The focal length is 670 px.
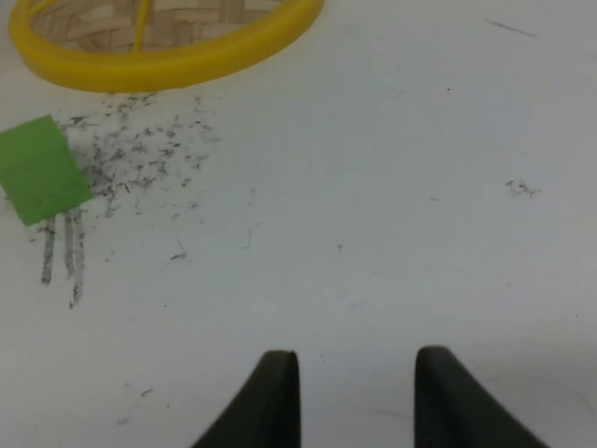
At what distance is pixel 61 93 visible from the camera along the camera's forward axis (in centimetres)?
43.1

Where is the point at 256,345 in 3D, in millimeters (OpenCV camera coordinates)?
(-17, 48, 267)

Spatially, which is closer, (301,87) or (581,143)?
(581,143)

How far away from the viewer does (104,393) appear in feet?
0.85

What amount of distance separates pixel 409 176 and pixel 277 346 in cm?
11.6

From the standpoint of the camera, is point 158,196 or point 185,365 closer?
point 185,365

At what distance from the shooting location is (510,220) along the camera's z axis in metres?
0.30

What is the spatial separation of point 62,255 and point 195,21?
18.4 centimetres

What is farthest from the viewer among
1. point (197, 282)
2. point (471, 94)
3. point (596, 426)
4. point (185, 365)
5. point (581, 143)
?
point (471, 94)

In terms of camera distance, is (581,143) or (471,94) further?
(471,94)

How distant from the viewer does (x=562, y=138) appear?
1.103 ft

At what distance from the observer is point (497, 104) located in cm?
36.4

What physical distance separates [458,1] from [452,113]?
133mm

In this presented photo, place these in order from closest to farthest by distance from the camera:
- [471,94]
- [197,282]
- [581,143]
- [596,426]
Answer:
1. [596,426]
2. [197,282]
3. [581,143]
4. [471,94]

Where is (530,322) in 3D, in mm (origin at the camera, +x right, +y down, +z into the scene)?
(90, 38, 257)

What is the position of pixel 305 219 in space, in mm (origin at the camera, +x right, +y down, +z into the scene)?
(4, -2, 317)

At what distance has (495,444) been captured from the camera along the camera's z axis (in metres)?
0.08

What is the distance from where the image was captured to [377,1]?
471mm

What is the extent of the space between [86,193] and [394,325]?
175 mm

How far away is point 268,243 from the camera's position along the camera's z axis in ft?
1.01

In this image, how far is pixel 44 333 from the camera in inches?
11.28

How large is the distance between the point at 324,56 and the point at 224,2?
76 mm

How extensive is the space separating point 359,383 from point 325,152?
143 millimetres
